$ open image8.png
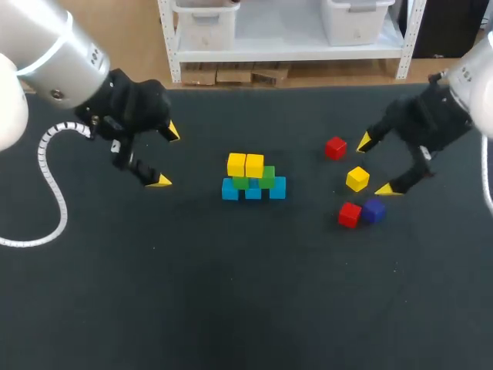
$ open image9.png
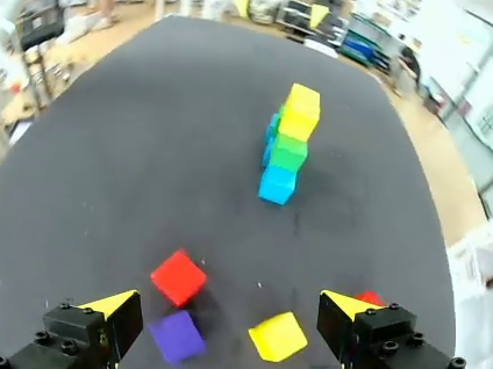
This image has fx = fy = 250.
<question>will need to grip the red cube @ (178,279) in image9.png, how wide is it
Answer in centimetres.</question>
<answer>3.5 centimetres.</answer>
